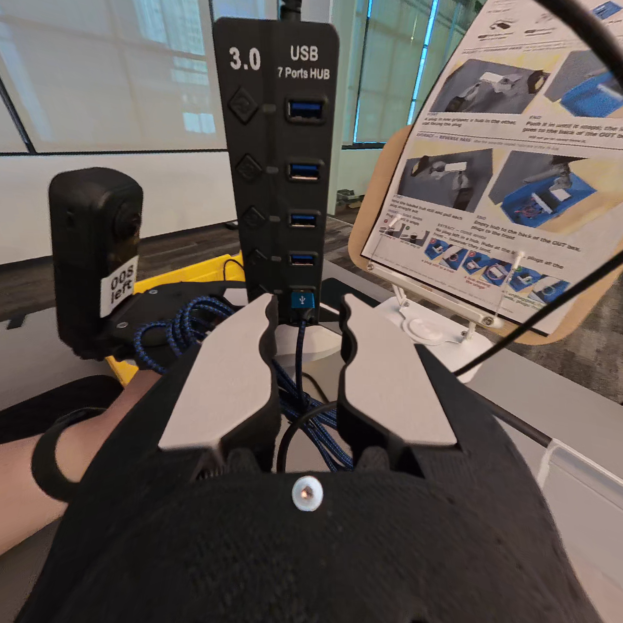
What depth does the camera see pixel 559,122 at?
The image puts pixel 559,122 at a depth of 303 millimeters.
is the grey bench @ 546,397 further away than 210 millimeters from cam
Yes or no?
yes
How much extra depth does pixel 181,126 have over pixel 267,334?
Depth-wise, pixel 181,126 exceeds pixel 267,334 by 2300 millimeters.
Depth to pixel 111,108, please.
Looking through the camera, pixel 111,108 is about 2042 millimeters away.
